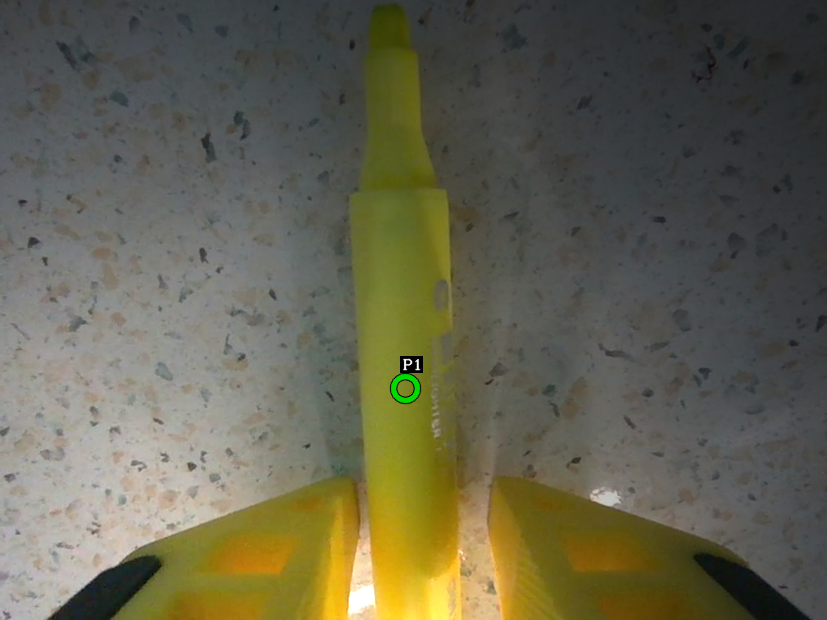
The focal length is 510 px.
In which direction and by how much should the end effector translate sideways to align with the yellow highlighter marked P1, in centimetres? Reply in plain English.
To line the gripper up with the yellow highlighter marked P1, it needs to move 0.3 centimetres to the left.

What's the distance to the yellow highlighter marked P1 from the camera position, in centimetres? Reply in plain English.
The yellow highlighter marked P1 is at a depth of 7.5 centimetres.

